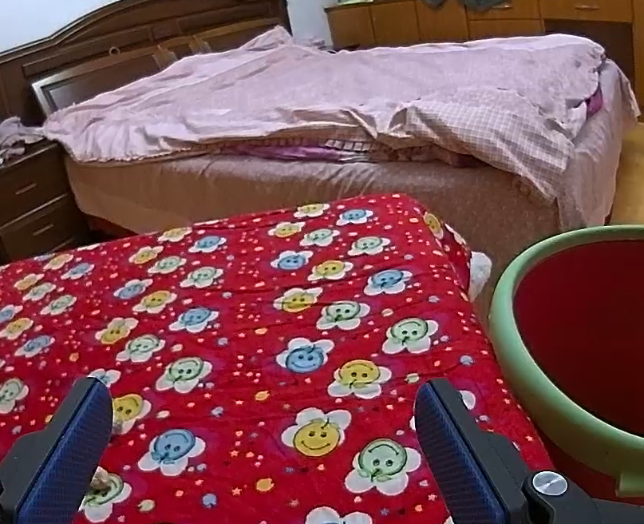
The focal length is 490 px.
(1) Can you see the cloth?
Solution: Yes
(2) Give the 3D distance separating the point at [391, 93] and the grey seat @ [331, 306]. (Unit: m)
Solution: There isn't a grey seat in this view.
